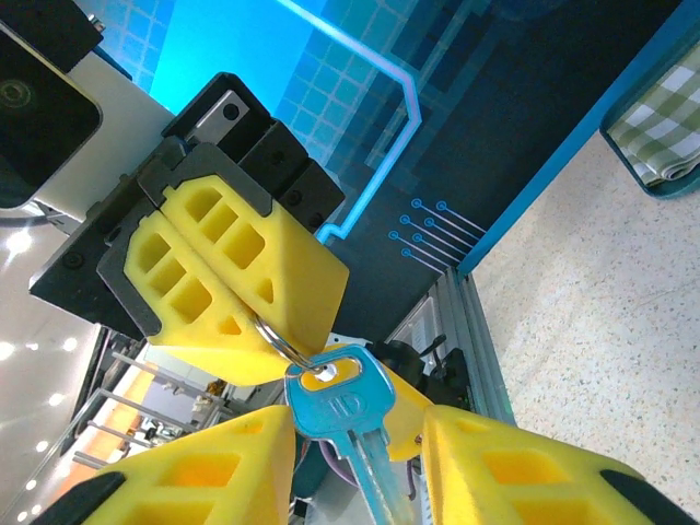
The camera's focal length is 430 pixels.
1. How far forward along the approach axis does the key sit relative to the gripper's fingertips?
0.4 inches.
